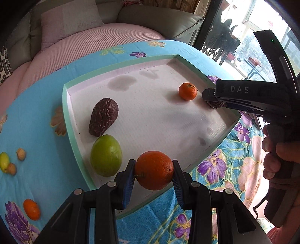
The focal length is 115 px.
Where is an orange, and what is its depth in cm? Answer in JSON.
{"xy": [154, 170], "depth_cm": 9.6}
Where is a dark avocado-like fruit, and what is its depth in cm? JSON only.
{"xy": [104, 116], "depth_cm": 14.1}
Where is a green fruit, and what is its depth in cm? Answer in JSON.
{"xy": [106, 156], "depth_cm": 11.3}
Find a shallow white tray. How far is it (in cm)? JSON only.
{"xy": [120, 73], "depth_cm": 22.1}
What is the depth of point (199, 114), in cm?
20.8
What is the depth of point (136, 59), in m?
0.215
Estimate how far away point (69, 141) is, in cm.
14.5
